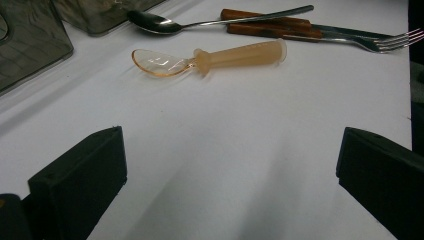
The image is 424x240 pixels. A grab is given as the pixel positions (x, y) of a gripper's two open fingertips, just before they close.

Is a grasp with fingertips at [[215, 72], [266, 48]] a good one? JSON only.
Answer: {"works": false, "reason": "finger_hits_object"}

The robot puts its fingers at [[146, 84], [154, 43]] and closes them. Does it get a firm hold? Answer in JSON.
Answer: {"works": false, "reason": "off_balance"}

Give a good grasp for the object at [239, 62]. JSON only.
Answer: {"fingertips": [[210, 46], [214, 87]]}

